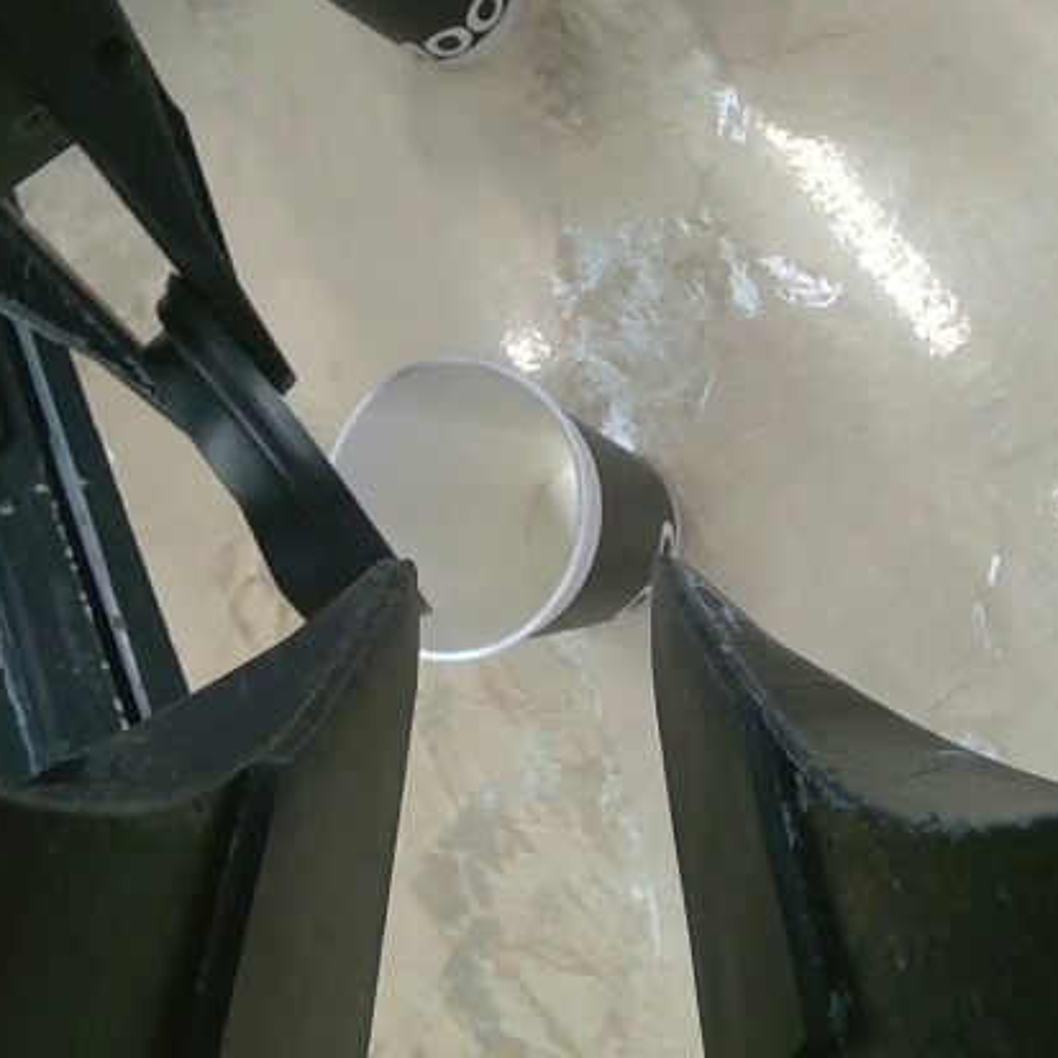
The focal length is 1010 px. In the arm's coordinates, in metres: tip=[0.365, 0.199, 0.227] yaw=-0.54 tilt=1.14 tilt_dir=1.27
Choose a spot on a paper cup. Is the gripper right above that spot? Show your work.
Paper cup: at (534, 526)
Going straight down, the gripper lands at: (836, 628)
Offset right in the picture ~ -0.115 m
Offset up in the picture ~ 0.042 m
Picture right, in the arm's axes = (cos(yaw), sin(yaw)) = (cos(-0.54), sin(-0.54)) = (0.858, -0.514)
Picture up, in the arm's axes = (-sin(yaw), cos(yaw)) = (0.514, 0.858)
Move = offset right * picture right + offset up * picture up = -0.115 * (0.858, -0.514) + 0.042 * (0.514, 0.858) = (-0.077, 0.095) m
New position = tip + move = (0.365, 0.199) + (-0.077, 0.095) = (0.288, 0.294) m
Distance to move = sqrt((-0.077)**2 + 0.095**2) = 0.122 m
Lined up (within 0.02 m)? 0.122 >= 0.02, so no
